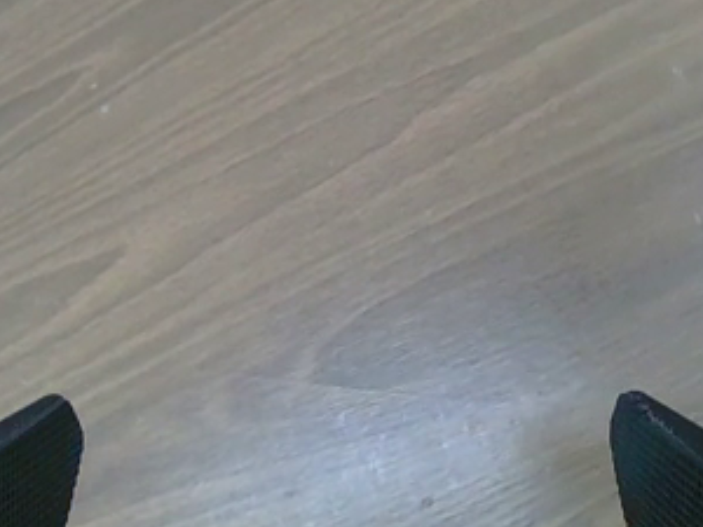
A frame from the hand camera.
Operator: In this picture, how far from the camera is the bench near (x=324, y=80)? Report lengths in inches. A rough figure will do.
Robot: It's about 12in away.
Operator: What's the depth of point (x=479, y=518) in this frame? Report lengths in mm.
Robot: It's about 248mm away.
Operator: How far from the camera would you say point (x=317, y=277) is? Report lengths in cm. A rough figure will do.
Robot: Point (x=317, y=277) sits about 28cm away.
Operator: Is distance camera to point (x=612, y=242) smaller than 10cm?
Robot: No
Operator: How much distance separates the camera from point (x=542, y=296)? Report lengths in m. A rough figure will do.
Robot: 0.25m.
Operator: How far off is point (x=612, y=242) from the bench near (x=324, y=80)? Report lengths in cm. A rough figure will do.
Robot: roughly 11cm
